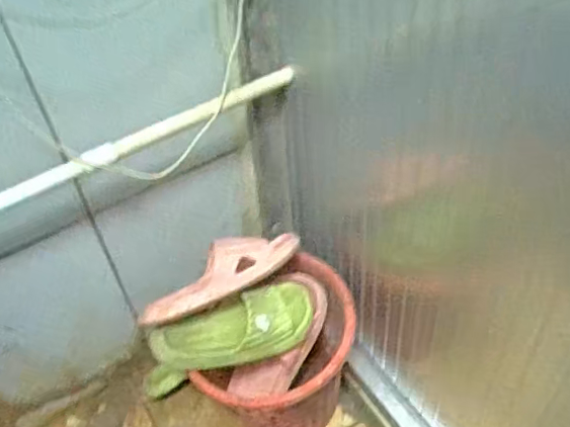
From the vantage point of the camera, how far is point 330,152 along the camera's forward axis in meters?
0.869

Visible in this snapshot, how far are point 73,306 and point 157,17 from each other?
0.465 meters

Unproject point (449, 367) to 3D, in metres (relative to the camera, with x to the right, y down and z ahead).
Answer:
(0.298, 0.281, 1.056)

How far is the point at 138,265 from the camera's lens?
0.909 metres

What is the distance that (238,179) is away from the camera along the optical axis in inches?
34.76

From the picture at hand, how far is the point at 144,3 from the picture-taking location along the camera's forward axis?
2.431 feet

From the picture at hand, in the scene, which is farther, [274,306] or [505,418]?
[505,418]

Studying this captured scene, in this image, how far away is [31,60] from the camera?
24.50 inches

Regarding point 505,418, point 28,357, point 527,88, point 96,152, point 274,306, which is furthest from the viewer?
point 505,418

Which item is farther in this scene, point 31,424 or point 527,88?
point 31,424

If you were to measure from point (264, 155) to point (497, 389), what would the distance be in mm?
569

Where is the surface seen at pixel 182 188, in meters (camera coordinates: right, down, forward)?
(-0.153, -0.037, 0.846)

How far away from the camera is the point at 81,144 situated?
73.9cm

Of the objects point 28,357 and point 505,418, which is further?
point 505,418

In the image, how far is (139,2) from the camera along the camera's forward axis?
0.734 metres

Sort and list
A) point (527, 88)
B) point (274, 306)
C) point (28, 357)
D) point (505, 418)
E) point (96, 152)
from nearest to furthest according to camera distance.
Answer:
point (96, 152)
point (527, 88)
point (274, 306)
point (28, 357)
point (505, 418)

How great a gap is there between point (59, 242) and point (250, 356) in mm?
310

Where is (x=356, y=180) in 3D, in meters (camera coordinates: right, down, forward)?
(0.113, -0.052, 0.906)

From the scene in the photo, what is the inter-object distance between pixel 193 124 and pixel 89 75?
0.147 metres

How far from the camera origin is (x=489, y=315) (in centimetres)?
96.7

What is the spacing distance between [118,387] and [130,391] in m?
0.022

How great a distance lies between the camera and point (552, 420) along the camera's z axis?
3.073 ft

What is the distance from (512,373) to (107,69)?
0.800m
